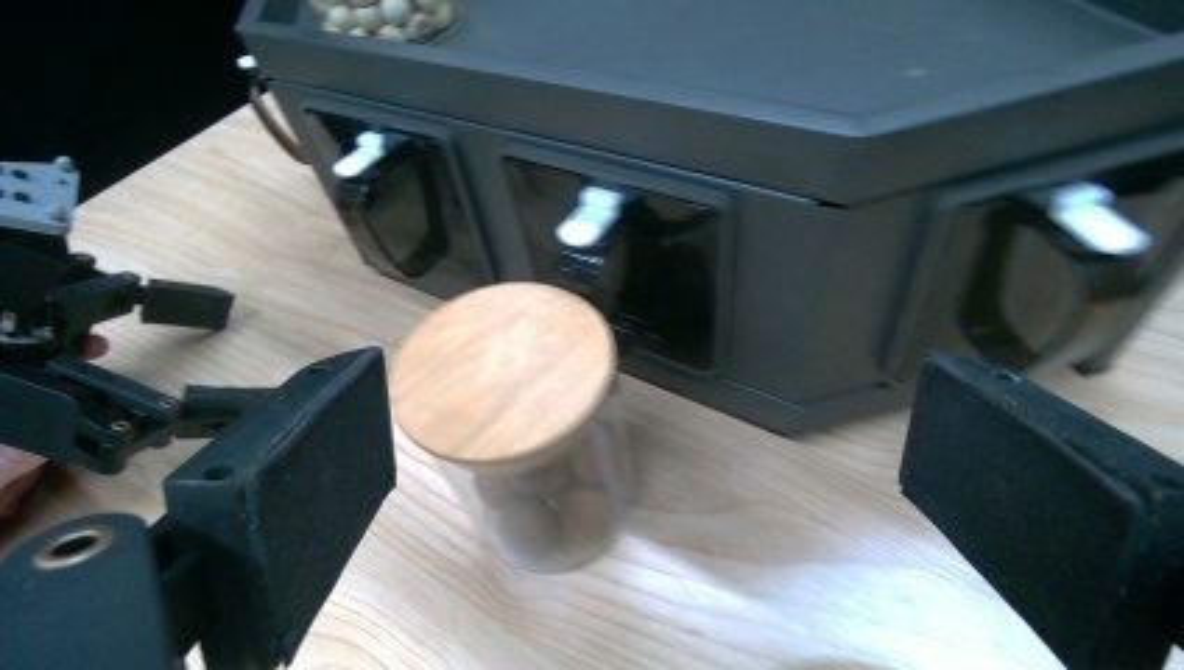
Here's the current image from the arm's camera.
the small jar at (x=518, y=420) overall length	98 millimetres
true width of the small jar at (x=518, y=420)	60 millimetres
the small jar at (x=518, y=420) camera distance	165 millimetres
